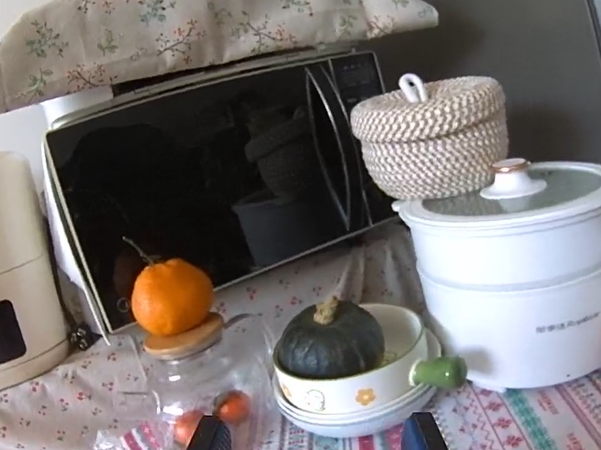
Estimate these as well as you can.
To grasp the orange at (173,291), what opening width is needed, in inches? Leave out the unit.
3.2

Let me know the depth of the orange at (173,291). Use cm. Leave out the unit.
46.1

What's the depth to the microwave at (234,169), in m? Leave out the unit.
0.602

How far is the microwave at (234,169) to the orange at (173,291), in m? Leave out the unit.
0.209

